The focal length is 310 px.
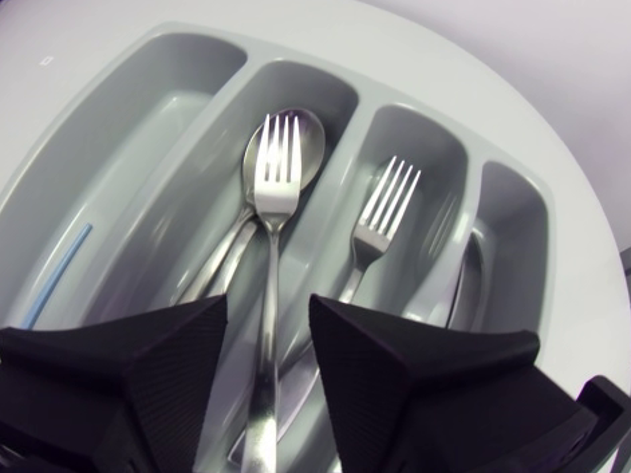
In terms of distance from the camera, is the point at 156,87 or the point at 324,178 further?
the point at 156,87

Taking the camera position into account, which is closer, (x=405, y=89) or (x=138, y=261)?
(x=138, y=261)

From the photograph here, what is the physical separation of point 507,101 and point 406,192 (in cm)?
23.3

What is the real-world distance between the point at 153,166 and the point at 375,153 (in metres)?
0.140

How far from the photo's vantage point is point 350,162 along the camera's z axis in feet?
0.435

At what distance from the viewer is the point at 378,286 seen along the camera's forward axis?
0.164m

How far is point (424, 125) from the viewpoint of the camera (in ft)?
0.499

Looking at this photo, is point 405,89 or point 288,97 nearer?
point 288,97

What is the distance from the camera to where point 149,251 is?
0.118 metres

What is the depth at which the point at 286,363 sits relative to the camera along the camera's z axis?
133mm

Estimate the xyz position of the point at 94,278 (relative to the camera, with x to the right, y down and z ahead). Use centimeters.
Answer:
(-8.4, 1.7, 9.4)

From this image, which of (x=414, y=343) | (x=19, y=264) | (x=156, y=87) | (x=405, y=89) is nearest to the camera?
(x=414, y=343)

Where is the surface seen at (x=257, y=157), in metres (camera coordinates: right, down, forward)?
(-0.030, -0.043, 0.158)

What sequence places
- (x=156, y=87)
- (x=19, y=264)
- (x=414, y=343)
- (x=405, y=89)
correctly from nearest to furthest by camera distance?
(x=414, y=343) < (x=19, y=264) < (x=156, y=87) < (x=405, y=89)

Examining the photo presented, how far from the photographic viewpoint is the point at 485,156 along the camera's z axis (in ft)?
0.480

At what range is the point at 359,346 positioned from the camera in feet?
0.275

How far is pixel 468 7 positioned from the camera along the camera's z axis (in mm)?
277

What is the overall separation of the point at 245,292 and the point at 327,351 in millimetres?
60

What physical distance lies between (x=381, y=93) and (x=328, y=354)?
13.0 cm

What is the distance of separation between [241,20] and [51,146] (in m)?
0.237

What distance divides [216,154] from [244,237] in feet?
0.151

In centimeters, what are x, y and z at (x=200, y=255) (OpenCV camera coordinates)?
(-6.1, 1.0, 15.5)

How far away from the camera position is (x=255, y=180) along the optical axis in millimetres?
154
